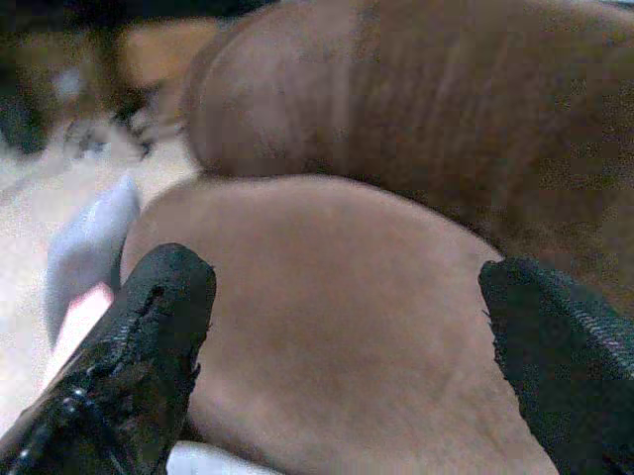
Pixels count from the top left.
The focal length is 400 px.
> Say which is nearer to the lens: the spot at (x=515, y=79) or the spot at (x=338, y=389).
spot at (x=338, y=389)
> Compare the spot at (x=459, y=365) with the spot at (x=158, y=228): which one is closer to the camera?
spot at (x=459, y=365)
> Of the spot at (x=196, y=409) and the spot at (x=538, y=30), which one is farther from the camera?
spot at (x=538, y=30)
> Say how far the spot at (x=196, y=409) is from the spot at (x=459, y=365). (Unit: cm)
28.5
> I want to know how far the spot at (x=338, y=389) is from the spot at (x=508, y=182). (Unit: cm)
42.0
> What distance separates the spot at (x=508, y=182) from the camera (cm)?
61.4
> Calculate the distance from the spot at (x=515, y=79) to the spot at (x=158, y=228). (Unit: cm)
59.4
